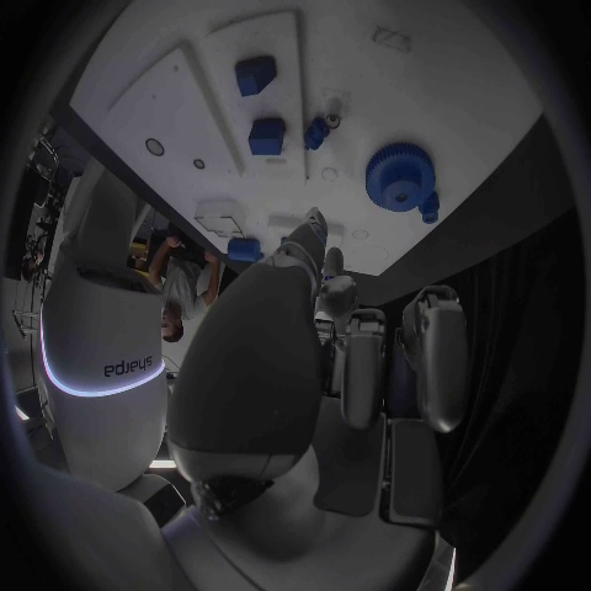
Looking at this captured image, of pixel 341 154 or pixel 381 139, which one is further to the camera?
pixel 341 154

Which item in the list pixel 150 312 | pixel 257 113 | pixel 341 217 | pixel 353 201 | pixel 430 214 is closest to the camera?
pixel 257 113

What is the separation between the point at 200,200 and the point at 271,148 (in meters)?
0.160

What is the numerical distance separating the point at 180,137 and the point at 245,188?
0.088m

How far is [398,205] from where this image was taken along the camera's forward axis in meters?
0.120

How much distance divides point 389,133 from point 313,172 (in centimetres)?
7.5

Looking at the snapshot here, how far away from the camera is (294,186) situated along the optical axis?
0.154 meters

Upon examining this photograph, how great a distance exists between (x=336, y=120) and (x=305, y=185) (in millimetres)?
71

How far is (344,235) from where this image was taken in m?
0.229

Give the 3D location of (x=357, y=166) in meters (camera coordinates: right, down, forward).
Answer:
(0.053, -0.091, 0.122)

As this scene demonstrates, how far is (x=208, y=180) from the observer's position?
0.156 meters

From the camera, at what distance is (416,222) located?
0.158m

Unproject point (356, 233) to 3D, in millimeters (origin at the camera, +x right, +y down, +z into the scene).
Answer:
(82, -71, 214)

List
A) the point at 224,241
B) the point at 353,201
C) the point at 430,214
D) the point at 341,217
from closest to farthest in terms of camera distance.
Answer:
1. the point at 430,214
2. the point at 353,201
3. the point at 341,217
4. the point at 224,241

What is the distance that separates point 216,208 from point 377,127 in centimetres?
20.0

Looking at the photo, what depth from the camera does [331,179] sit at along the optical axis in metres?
0.143

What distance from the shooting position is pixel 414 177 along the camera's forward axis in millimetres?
97

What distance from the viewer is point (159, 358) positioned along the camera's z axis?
0.912ft

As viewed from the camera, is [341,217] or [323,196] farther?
[341,217]

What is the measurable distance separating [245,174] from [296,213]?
0.249 ft

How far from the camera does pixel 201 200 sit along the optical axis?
198mm

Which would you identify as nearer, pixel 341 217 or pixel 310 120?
pixel 310 120

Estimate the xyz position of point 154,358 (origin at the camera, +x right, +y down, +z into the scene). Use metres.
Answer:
(-0.286, 0.098, 0.255)
